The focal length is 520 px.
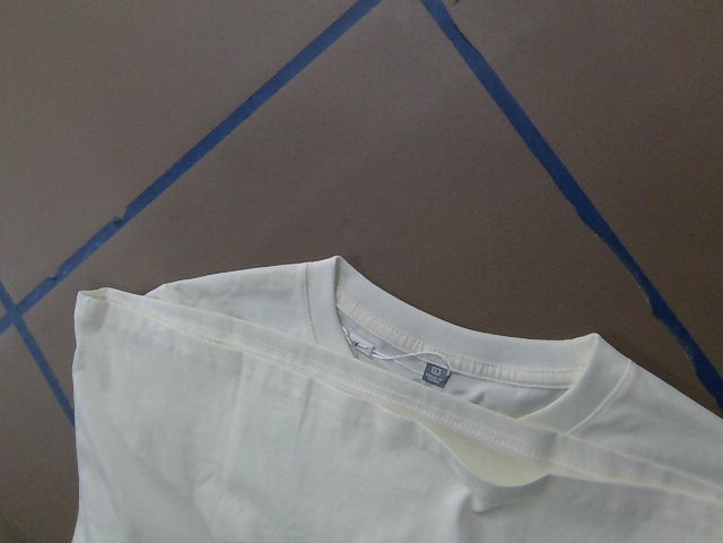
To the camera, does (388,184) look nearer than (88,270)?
Yes

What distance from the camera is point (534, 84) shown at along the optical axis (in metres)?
0.307

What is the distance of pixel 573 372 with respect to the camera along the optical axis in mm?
307

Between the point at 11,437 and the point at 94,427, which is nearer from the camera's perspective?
the point at 94,427

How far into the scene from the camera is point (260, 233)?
1.169ft

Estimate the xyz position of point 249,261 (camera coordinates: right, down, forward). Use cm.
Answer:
(-7.8, -0.5, 35.9)

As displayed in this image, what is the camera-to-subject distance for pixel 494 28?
0.312 meters

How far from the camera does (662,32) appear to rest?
0.288 m

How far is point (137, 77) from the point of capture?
38.0 centimetres

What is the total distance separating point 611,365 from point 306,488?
0.209 m

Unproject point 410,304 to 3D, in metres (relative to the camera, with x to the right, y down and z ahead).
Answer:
(0.030, 0.022, 0.331)

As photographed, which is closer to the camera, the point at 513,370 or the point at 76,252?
the point at 513,370

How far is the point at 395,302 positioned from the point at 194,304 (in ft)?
0.470

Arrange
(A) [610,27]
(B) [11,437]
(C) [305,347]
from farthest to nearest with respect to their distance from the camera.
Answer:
1. (B) [11,437]
2. (C) [305,347]
3. (A) [610,27]

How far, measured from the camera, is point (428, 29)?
322mm

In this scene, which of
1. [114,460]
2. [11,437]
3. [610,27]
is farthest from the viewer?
[11,437]

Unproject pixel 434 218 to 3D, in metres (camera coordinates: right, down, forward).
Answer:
(0.044, -0.032, 0.325)

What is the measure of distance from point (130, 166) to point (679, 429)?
1.298ft

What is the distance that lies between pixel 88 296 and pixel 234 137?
165mm

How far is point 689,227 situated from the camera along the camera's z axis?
287 millimetres

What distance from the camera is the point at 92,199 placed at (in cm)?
39.2

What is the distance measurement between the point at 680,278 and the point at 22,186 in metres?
0.466

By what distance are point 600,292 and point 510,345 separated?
0.060 metres
